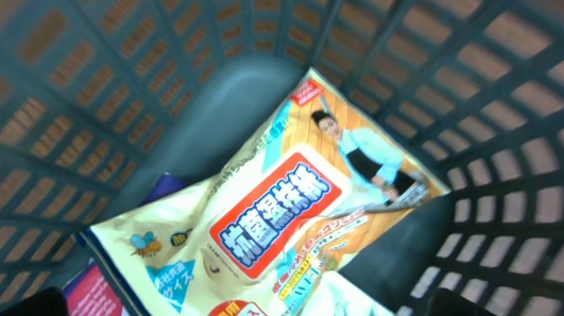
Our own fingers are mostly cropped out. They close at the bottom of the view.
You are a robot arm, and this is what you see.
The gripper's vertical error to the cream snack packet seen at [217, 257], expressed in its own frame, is 2.5in down.
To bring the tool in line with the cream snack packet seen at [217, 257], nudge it left.
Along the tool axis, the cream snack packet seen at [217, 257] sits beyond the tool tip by 4.0in.
